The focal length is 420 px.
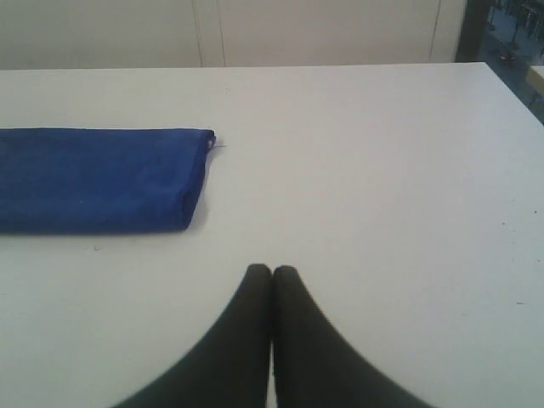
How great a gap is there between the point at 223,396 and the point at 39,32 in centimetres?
109.5

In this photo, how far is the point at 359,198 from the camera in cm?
40.5

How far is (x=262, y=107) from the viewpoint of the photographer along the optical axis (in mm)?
575

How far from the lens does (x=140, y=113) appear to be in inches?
22.84

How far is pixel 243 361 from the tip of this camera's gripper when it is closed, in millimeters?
50

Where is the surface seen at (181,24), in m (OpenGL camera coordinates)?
(-0.197, 0.356, -0.927)

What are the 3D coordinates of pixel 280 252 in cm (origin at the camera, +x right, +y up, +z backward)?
(0.8, -5.5, -35.2)

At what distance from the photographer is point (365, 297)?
0.311m

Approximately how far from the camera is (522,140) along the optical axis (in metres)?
0.473

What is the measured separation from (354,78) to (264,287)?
1.917ft

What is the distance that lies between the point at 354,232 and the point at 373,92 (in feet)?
0.972

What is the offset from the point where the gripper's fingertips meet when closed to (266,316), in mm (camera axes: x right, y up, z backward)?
(0, 4, 31)

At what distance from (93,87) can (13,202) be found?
0.323 metres

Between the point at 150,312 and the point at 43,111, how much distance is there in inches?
16.65

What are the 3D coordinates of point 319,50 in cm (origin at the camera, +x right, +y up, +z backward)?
(11.1, 31.3, -97.1)

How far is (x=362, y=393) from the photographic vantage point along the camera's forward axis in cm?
6.2

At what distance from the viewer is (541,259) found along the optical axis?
1.091 feet

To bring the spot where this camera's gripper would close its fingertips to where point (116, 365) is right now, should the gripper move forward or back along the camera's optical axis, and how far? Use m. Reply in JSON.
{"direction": "forward", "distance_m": 0.158}

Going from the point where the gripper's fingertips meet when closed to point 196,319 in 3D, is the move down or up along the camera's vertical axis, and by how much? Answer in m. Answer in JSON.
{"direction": "down", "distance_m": 0.064}

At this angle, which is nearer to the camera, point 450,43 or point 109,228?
point 109,228

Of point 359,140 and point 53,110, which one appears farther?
point 53,110

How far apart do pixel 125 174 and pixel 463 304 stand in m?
0.321

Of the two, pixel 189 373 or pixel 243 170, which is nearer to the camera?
pixel 189 373

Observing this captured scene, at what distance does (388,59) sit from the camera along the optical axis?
985mm

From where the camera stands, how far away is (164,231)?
0.380 metres

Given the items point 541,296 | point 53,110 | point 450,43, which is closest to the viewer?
point 541,296

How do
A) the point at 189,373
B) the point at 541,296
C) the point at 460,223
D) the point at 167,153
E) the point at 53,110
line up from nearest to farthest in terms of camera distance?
the point at 189,373 → the point at 541,296 → the point at 460,223 → the point at 167,153 → the point at 53,110
